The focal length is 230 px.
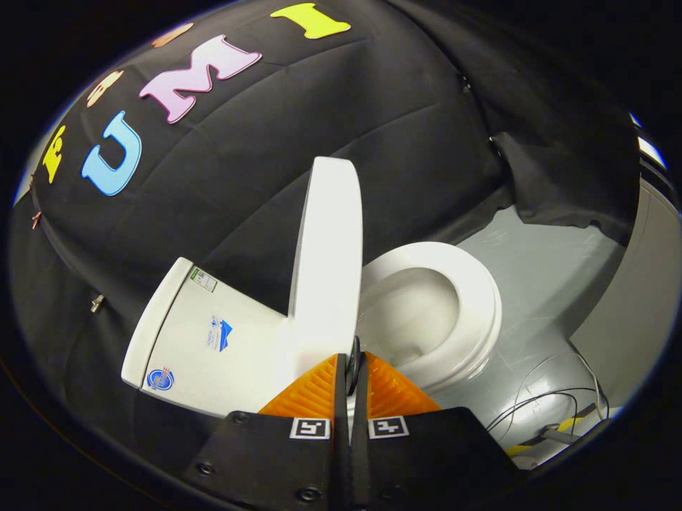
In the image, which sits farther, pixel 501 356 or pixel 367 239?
pixel 367 239

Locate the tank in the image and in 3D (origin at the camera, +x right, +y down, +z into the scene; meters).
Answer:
(202, 337), at (-0.267, 0.175, 0.362)

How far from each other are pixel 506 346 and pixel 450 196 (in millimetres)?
642

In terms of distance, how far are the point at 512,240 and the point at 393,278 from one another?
0.69 meters

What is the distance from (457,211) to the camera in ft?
2.69

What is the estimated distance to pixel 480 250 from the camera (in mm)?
840

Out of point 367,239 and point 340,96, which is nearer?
point 340,96

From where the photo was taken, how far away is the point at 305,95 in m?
0.50

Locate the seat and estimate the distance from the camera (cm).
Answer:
(475, 305), 29.5 cm

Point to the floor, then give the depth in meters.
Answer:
(543, 283), 0.592 meters

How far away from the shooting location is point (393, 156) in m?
0.66

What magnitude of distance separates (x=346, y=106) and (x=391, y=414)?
74.0 centimetres

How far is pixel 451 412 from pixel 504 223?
3.487ft

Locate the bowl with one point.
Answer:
[411,319]

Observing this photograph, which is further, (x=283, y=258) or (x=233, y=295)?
(x=283, y=258)

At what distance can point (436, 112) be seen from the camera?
581 millimetres

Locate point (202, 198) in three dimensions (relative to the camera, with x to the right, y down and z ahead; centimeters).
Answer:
(-43.0, -20.8, 61.4)

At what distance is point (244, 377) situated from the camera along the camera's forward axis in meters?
0.36

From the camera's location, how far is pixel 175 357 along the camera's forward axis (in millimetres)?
286

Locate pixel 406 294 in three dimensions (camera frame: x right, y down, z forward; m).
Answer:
(0.138, 0.095, 0.471)

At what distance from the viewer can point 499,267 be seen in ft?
2.43
